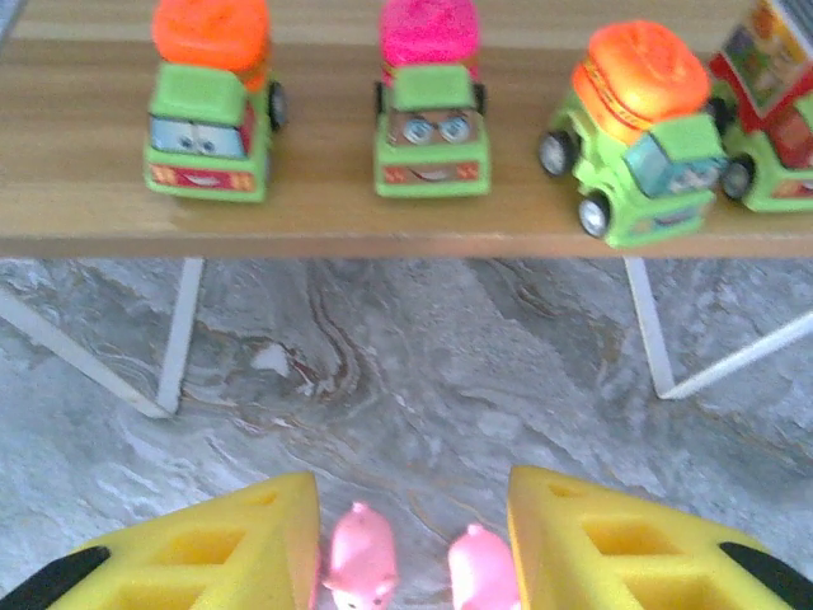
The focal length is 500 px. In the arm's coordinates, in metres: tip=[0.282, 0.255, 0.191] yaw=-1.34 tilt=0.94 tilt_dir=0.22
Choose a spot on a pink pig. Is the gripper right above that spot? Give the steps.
Pink pig: pixel (362, 578)
Going straight down, the gripper lands at: (409, 545)
Error right in the picture ≈ -0.020 m
Error up in the picture ≈ -0.015 m
Picture right, in the arm's axes = (cos(yaw), sin(yaw)) = (cos(-1.34), sin(-1.34)) = (0.229, -0.973)
Picture up, in the arm's axes = (-sin(yaw), cos(yaw)) = (0.973, 0.229)
Move = error right × picture right + error up × picture up = -0.020 × (0.229, -0.973) + (-0.015) × (0.973, 0.229) = (-0.019, 0.016) m
Goal = tip + move = (0.282, 0.255) + (-0.019, 0.016) = (0.263, 0.271) m
Distance to move = √((-0.019)² + 0.016²) = 0.025 m
Lined up (within 0.02 m)? 0.025 ≥ 0.02, so no
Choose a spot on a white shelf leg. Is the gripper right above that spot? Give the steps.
White shelf leg: pixel (175, 355)
Going straight down, the gripper lands at: (409, 545)
Error right in the picture ≈ -0.132 m
Error up in the picture ≈ 0.099 m
Picture right, in the arm's axes = (cos(yaw), sin(yaw)) = (cos(-1.34), sin(-1.34)) = (0.229, -0.973)
Picture up, in the arm's axes = (-sin(yaw), cos(yaw)) = (0.973, 0.229)
Move = error right × picture right + error up × picture up = -0.132 × (0.229, -0.973) + 0.099 × (0.973, 0.229) = (0.066, 0.151) m
Goal = tip + move = (0.282, 0.255) + (0.066, 0.151) = (0.348, 0.406) m
Distance to move = √(0.066² + 0.151²) = 0.165 m
Lined up (within 0.02 m)? 0.165 ≥ 0.02, so no
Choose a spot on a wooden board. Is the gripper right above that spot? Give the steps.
Wooden board: pixel (74, 85)
Going straight down, the gripper lands at: (409, 545)
Error right in the picture ≈ -0.104 m
Error up in the picture ≈ 0.122 m
Picture right, in the arm's axes = (cos(yaw), sin(yaw)) = (cos(-1.34), sin(-1.34)) = (0.229, -0.973)
Picture up, in the arm's axes = (-sin(yaw), cos(yaw)) = (0.973, 0.229)
Move = error right × picture right + error up × picture up = -0.104 × (0.229, -0.973) + 0.122 × (0.973, 0.229) = (0.095, 0.129) m
Goal = tip + move = (0.282, 0.255) + (0.095, 0.129) = (0.377, 0.384) m
Distance to move = √(0.095² + 0.129²) = 0.160 m
Lined up (within 0.02 m)? 0.160 ≥ 0.02, so no
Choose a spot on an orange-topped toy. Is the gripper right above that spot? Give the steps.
Orange-topped toy: pixel (219, 107)
Going straight down, the gripper lands at: (409, 545)
Error right in the picture ≈ -0.044 m
Error up in the picture ≈ 0.083 m
Picture right, in the arm's axes = (cos(yaw), sin(yaw)) = (cos(-1.34), sin(-1.34)) = (0.229, -0.973)
Picture up, in the arm's axes = (-sin(yaw), cos(yaw)) = (0.973, 0.229)
Move = error right × picture right + error up × picture up = -0.044 × (0.229, -0.973) + 0.083 × (0.973, 0.229) = (0.071, 0.062) m
Goal = tip + move = (0.282, 0.255) + (0.071, 0.062) = (0.353, 0.317) m
Distance to move = √(0.071² + 0.062²) = 0.094 m
Lined up (within 0.02 m)? 0.094 ≥ 0.02, so no
